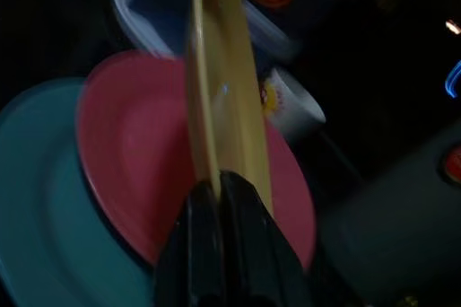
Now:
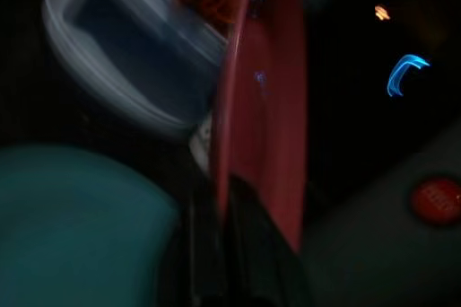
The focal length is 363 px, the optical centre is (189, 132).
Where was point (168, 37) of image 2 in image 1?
hidden
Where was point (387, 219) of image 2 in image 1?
[414, 184]
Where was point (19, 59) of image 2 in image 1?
[87, 13]
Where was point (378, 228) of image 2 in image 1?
[404, 192]
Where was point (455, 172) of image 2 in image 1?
out of view
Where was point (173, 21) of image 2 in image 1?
out of view
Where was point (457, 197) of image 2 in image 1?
out of view
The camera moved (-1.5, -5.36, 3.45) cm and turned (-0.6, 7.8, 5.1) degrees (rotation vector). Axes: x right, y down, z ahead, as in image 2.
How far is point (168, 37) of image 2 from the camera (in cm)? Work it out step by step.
Same point in image 1: hidden, so can't triangulate
Estimated depth ≈ 34.3 cm
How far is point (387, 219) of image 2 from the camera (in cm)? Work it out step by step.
Same point in image 1: (414, 184)
Lens distortion: small
With the camera's turn undone = (414, 184) rotated by (0.6, -7.8, -5.1) degrees = (354, 160)
Disparity in y = 160 - 219 = -59 px
Pixels from centre = 160 - 132 = 28 px
Depth = (focal length * move down - pixels from centre * move ahead) / disparity = (363 * (-5.36) - 28 * 3.45) / (-59) = (-1945.68 - 96.6) / (-59) = -2042.28 / (-59) = 34.6 cm
